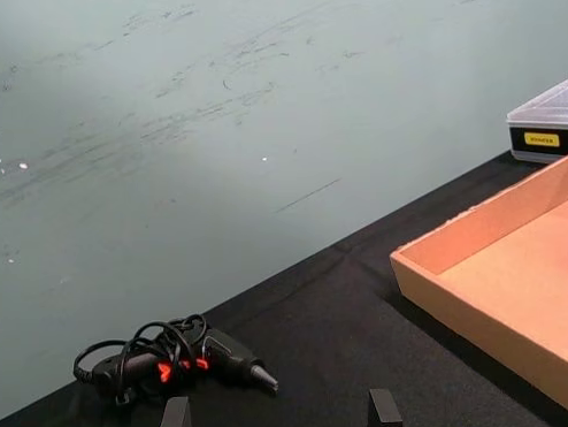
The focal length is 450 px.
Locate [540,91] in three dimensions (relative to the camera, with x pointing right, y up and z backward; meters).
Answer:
(0.481, 0.228, -0.877)

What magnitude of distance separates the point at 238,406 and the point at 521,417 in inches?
7.08

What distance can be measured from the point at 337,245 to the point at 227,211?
28.8 centimetres

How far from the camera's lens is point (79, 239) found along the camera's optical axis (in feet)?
2.140

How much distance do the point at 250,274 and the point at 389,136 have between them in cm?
33.5

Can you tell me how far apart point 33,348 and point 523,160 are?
71.8cm

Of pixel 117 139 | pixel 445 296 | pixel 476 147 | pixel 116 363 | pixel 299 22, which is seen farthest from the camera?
pixel 476 147

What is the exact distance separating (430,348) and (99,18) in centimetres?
56.4

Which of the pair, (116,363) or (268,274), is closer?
(116,363)

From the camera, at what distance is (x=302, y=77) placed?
0.709 m

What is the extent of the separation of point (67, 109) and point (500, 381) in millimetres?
591

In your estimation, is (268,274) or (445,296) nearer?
(445,296)

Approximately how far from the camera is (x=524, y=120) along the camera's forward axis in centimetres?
48.4

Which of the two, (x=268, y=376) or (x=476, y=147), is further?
(x=476, y=147)

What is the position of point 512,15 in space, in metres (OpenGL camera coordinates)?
(0.393, 0.341, -0.808)

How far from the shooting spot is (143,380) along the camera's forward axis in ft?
1.140

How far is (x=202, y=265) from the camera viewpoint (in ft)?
2.404

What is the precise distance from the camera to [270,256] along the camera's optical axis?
2.535 feet

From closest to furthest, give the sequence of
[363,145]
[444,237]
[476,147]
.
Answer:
[444,237]
[363,145]
[476,147]

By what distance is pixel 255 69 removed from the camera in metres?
0.680

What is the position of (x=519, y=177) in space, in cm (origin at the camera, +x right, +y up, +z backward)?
(24.2, 3.6, -47.8)

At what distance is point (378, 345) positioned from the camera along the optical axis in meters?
0.330

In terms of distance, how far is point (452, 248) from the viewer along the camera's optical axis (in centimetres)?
37.5
